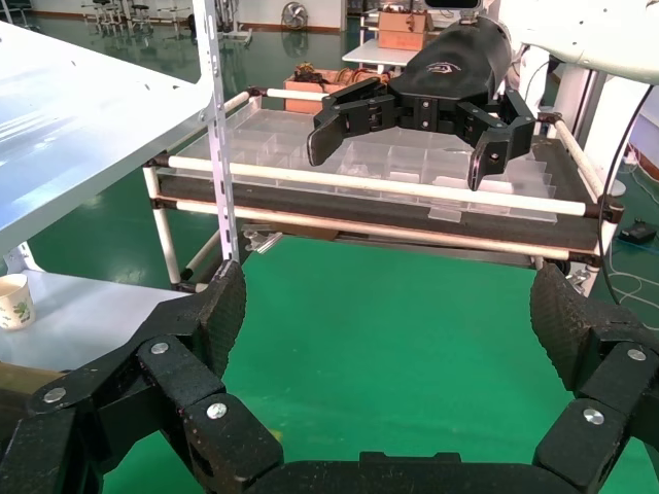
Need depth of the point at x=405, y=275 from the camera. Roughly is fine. 78cm
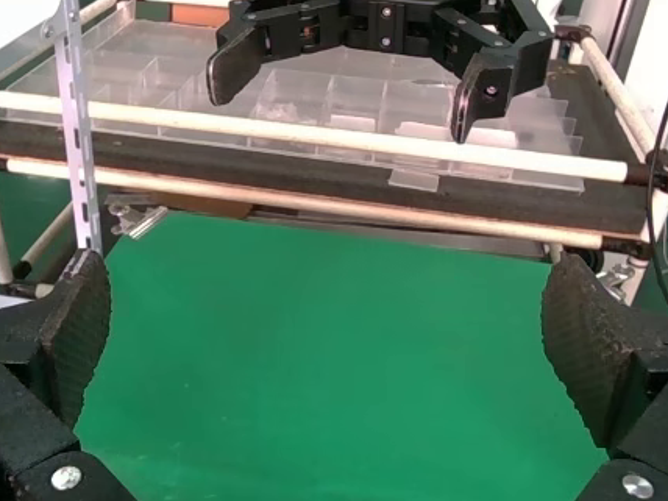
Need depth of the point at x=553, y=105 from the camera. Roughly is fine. 120cm
